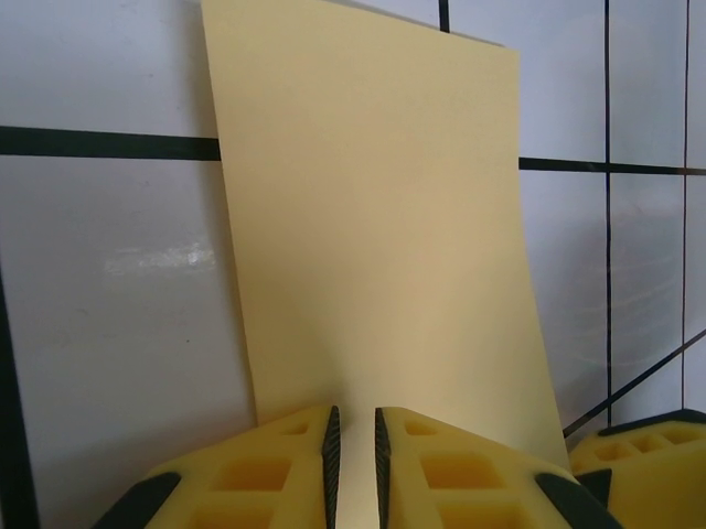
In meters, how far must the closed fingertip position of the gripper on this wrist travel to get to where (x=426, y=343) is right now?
0.031

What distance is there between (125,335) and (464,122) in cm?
9.9

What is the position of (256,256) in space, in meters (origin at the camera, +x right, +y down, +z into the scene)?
(-0.018, -0.002, 0.084)

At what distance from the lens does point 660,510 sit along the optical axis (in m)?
0.138

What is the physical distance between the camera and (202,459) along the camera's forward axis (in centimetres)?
6.8

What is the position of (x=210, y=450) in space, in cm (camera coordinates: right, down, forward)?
(-2.3, 3.0, 7.1)

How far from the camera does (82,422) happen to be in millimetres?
67

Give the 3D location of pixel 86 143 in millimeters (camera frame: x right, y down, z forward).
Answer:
(-40, -19, 66)

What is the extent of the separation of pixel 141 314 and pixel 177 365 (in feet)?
0.036

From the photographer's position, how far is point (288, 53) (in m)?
0.086

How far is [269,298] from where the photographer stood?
0.086m

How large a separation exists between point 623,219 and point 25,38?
0.689 feet

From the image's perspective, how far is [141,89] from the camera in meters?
0.070

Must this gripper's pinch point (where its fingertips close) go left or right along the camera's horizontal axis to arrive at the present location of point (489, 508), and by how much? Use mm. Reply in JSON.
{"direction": "right", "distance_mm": 17}

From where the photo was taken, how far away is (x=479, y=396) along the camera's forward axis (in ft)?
0.424

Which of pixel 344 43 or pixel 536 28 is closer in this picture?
pixel 344 43

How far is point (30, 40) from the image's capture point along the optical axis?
0.061 metres

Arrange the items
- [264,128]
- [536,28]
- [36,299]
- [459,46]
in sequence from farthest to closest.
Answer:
[536,28]
[459,46]
[264,128]
[36,299]

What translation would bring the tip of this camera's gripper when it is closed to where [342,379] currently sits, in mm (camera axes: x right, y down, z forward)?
(-3, -9, 4)

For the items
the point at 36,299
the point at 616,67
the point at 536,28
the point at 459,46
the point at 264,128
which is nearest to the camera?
the point at 36,299

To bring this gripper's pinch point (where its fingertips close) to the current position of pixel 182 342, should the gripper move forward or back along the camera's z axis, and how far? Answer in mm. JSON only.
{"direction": "back", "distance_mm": 18}

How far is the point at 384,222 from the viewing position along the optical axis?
10.4 cm

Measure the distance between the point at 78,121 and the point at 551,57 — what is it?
145 millimetres

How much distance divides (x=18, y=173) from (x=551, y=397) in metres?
0.164

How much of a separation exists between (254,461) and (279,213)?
45mm

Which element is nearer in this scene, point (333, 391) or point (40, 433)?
point (40, 433)

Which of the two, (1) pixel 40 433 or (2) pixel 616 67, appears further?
(2) pixel 616 67
